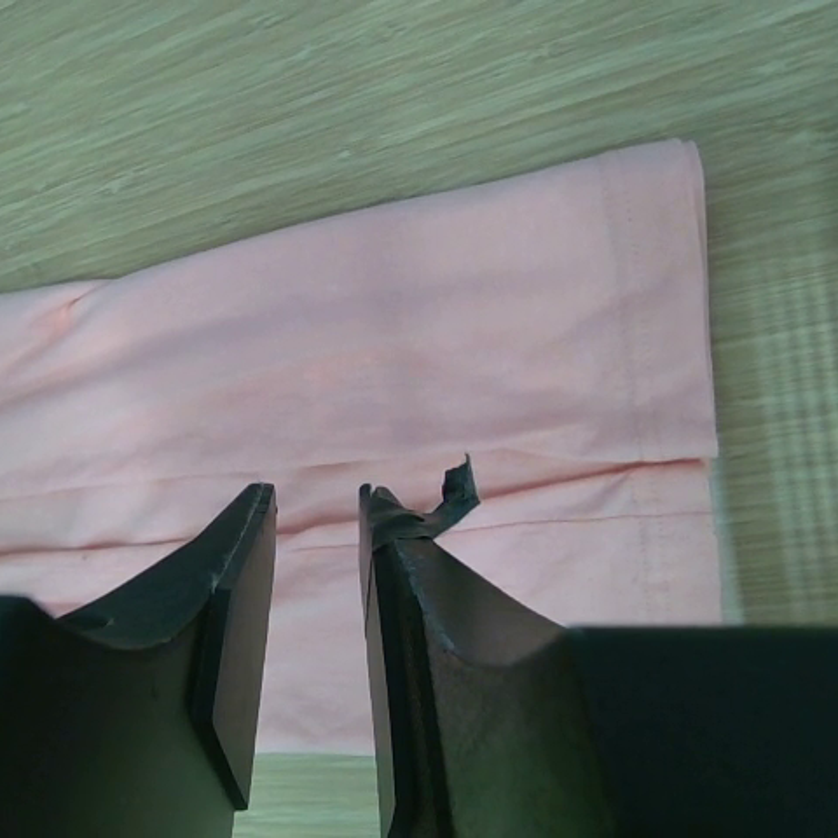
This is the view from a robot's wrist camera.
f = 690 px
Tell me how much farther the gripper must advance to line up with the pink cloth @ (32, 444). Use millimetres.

116 mm.

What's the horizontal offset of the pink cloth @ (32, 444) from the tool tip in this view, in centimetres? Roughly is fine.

Left 14 cm.

